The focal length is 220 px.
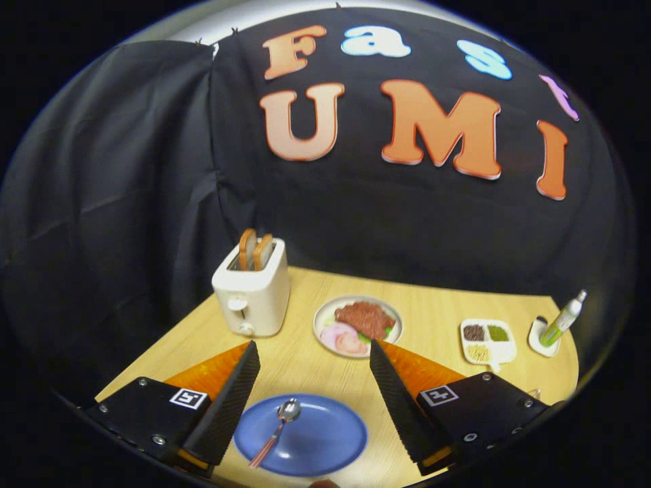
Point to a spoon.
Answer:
(277, 430)

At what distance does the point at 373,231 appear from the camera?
70.7 centimetres

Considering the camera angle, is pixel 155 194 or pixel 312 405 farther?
pixel 155 194

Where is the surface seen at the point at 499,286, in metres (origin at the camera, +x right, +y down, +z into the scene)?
(0.620, 0.162, 0.596)

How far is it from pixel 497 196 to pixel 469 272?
30.3 cm

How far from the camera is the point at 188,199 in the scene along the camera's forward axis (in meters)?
0.734

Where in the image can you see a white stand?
(536, 345)

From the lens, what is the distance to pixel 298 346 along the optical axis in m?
0.424

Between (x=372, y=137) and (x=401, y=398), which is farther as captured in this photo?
(x=372, y=137)

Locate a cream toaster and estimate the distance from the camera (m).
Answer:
[252,291], 0.377 m

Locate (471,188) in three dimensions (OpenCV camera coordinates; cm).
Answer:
(42.3, -18.9, 52.4)

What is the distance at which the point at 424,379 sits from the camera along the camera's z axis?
8.1 centimetres

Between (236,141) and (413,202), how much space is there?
69.2 cm

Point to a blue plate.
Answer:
(329, 440)

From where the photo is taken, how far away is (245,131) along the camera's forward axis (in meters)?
0.699

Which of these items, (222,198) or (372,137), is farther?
(222,198)

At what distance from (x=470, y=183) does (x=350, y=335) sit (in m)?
0.566

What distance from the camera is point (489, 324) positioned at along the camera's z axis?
41.7 cm

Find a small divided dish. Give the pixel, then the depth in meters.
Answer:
(487, 340), 0.368 meters

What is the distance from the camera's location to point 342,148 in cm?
61.6

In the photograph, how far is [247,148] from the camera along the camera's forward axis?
2.400 feet

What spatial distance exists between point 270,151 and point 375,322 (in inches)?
27.41
